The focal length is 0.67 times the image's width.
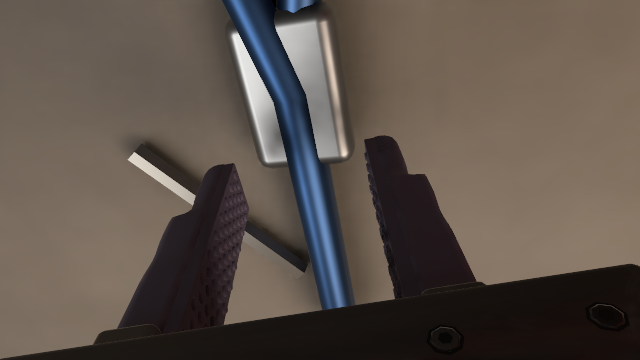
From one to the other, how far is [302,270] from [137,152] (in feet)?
0.306

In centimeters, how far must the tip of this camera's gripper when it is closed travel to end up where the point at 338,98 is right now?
3.0

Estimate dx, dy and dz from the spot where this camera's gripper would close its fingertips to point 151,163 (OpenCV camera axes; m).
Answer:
(-0.065, -0.005, 0.029)

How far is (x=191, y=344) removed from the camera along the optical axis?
65mm

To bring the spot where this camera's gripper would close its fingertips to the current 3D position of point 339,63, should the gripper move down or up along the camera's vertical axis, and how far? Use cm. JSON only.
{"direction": "up", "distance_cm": 3.9}

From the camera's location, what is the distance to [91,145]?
0.186 metres

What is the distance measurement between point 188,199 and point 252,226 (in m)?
0.032

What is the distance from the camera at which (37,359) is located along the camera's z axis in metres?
0.068

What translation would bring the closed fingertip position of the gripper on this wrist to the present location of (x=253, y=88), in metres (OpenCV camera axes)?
(-0.018, -0.031, 0.003)

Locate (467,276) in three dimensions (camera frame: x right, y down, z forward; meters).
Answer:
(0.028, 0.019, 0.083)

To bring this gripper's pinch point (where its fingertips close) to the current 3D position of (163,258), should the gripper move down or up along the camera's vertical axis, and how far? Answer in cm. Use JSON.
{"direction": "down", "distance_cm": 2.1}

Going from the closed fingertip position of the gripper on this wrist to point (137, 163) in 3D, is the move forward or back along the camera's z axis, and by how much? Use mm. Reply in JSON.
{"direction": "forward", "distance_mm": 29}

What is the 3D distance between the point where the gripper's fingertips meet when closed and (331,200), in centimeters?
2.9

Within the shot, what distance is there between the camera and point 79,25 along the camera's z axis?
162 millimetres

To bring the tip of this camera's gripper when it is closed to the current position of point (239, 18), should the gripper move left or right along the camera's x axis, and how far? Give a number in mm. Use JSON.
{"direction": "left", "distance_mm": 21}

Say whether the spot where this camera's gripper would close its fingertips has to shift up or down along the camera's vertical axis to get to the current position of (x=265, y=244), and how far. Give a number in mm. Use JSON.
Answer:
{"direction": "down", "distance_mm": 32}

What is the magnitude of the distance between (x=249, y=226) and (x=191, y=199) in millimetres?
29

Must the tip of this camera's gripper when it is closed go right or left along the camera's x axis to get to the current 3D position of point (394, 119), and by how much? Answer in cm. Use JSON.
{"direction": "right", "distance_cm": 3.7}

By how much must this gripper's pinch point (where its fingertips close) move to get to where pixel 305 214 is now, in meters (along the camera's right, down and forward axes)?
(0.000, 0.016, 0.024)

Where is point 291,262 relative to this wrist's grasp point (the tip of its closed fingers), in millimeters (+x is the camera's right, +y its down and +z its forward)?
(-8, 42, 57)
